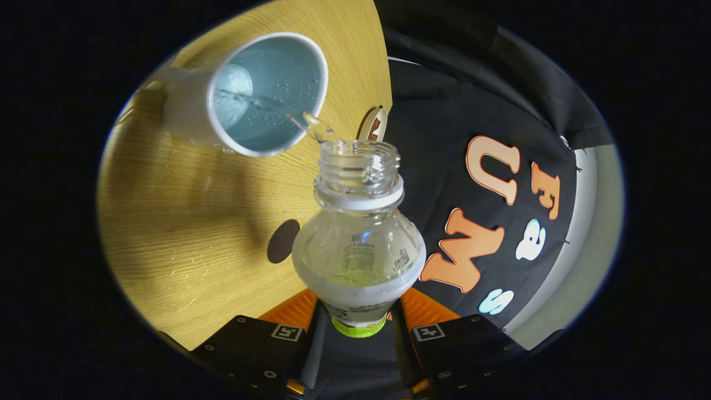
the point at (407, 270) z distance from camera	3 inches
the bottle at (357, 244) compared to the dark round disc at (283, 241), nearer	the bottle
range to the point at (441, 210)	26 inches
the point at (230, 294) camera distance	8 inches
